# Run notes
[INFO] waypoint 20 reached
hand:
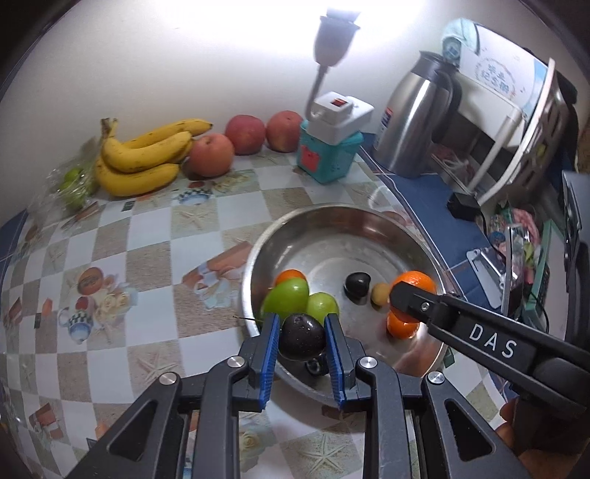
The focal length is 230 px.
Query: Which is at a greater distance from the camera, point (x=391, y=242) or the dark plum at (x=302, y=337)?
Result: point (x=391, y=242)
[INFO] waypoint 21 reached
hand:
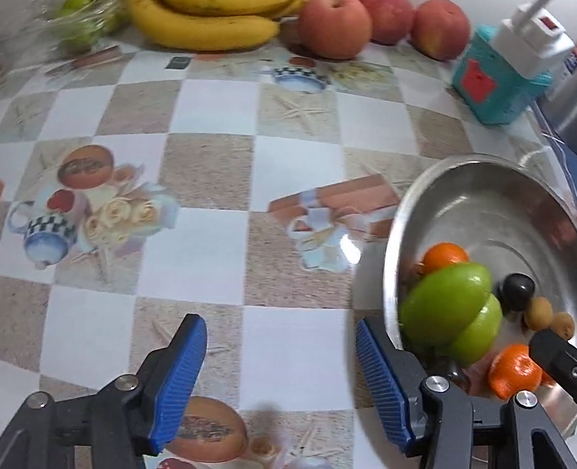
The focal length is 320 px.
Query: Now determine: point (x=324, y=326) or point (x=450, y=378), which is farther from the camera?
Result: point (x=324, y=326)
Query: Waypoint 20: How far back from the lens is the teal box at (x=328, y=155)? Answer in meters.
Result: 0.301
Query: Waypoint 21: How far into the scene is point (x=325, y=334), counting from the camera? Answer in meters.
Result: 0.184
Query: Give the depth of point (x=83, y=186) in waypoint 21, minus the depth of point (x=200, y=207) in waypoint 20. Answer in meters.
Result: -0.084
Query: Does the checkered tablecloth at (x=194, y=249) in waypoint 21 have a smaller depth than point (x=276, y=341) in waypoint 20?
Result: No
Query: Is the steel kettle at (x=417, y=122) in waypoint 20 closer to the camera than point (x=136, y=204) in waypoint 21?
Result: No
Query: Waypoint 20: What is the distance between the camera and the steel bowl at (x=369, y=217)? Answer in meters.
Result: 0.283
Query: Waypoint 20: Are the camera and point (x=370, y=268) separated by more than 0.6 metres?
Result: No
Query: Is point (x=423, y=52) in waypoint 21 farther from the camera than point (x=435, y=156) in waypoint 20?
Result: No
